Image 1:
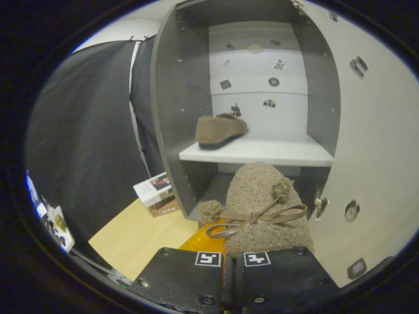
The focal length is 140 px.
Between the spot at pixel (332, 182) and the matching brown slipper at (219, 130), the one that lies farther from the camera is the matching brown slipper at (219, 130).
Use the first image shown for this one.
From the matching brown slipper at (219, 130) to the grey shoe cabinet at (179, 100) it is 13.3 centimetres.
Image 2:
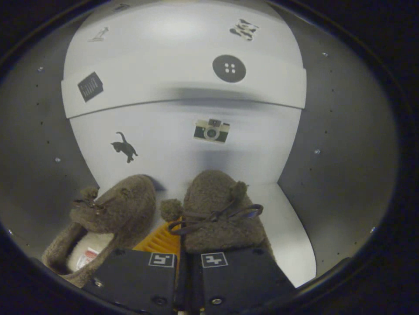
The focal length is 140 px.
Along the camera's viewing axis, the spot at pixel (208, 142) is 17.9 centimetres out.
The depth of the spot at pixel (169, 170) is 19.6 centimetres.
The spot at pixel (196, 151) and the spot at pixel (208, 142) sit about 2.1 centimetres from each other.
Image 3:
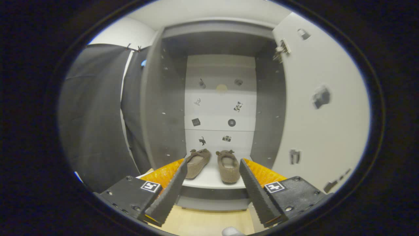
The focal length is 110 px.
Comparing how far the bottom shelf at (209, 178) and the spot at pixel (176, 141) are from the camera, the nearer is the bottom shelf at (209, 178).
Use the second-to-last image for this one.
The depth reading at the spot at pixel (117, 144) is 16.1 centimetres.
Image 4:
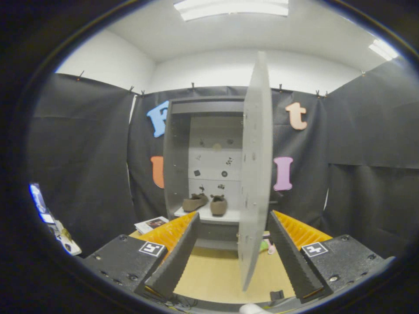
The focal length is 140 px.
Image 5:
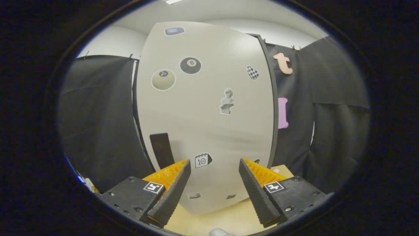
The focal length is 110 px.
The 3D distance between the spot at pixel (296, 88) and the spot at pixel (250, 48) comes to 79.9 centimetres.
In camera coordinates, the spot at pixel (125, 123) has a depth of 73.9 centimetres.
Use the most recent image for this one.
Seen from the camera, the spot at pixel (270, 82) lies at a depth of 28.0 centimetres.
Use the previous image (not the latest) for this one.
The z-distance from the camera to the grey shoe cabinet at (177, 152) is 74.0 centimetres.
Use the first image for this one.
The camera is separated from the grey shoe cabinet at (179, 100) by 31.3 centimetres.
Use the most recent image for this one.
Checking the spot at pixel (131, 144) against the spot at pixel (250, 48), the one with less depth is the spot at pixel (250, 48).
